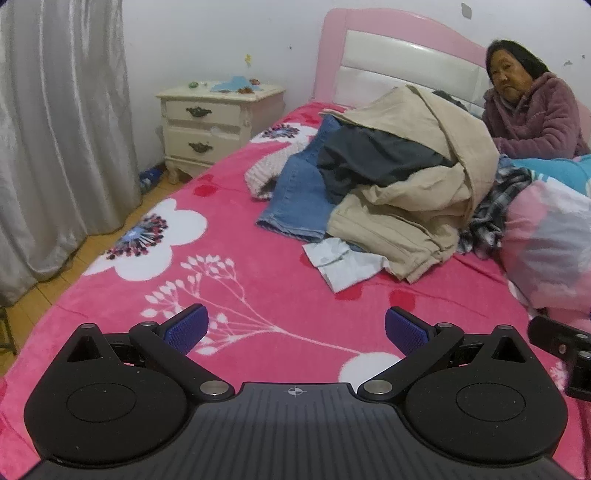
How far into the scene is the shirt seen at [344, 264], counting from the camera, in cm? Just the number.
43.5
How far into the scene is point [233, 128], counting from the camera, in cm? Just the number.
112.0
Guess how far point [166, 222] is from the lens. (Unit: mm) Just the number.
469
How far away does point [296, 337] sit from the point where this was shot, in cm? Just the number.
34.2
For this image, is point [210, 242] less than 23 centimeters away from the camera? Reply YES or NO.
NO.
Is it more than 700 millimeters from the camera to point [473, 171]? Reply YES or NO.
NO.
